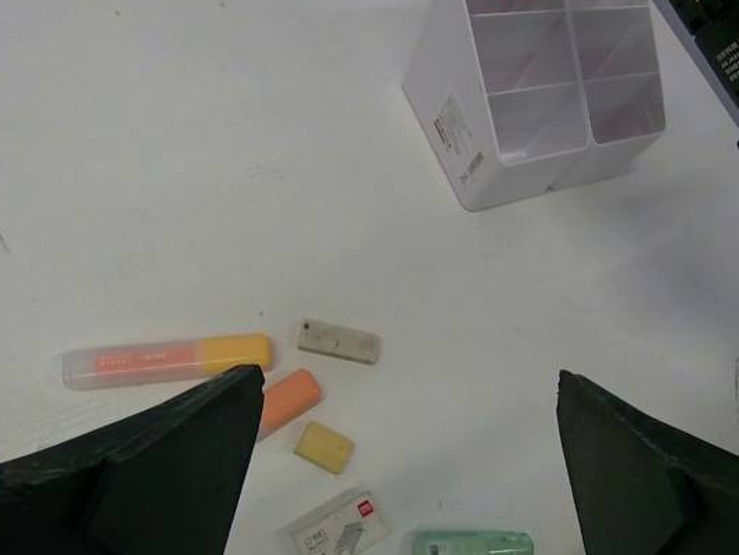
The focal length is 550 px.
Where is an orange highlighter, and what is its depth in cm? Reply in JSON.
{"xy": [186, 358], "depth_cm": 33.3}
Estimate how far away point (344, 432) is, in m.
0.365
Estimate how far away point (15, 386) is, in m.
0.310
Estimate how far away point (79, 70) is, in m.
0.389
